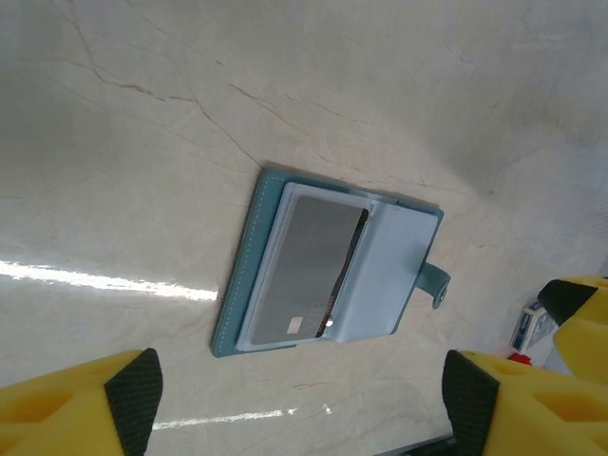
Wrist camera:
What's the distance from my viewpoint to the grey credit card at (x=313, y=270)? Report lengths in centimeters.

20.9 centimeters.

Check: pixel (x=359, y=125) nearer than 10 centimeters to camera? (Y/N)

N.

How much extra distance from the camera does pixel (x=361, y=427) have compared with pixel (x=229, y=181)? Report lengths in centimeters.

16.9 centimeters.

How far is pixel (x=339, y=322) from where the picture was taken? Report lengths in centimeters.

24.2 centimeters.

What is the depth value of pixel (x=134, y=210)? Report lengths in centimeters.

15.1 centimeters.

